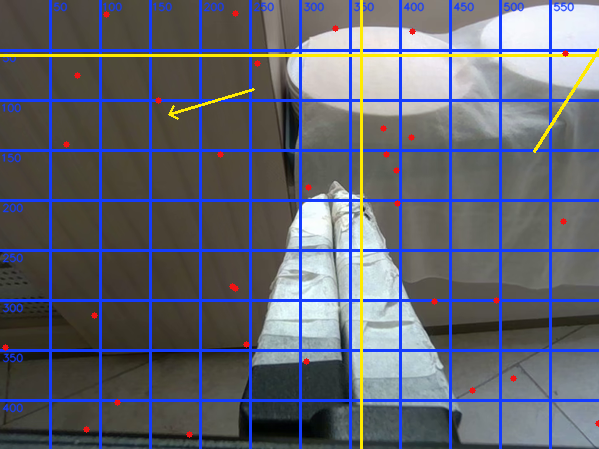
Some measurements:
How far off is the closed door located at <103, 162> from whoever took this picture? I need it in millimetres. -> 436 millimeters
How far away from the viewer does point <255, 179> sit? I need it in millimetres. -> 451 millimeters
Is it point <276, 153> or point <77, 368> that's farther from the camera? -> point <77, 368>
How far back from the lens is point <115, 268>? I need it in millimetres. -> 567 millimeters
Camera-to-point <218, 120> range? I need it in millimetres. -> 399 millimeters
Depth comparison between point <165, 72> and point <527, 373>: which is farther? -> point <527, 373>
